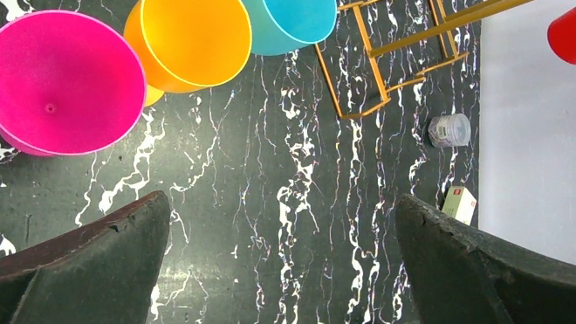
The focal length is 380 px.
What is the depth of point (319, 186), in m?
0.543
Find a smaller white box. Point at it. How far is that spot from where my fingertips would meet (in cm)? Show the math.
Where the fingertips would meet: pixel (281, 198), depth ≈ 14.9 cm
Smaller white box: pixel (459, 204), depth ≈ 70.6 cm
Ahead = object depth - fingertip depth = 70.6 - 14.9 = 55.7 cm
Right of the fingertips ≈ 32.6 cm
Down from the fingertips ≈ 7.8 cm
Straight-line distance = sqrt(ahead^2 + right^2 + down^2) = sqrt(55.7^2 + 32.6^2 + 7.8^2) = 65.0 cm
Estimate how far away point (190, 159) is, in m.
0.428
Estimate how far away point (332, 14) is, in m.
0.341
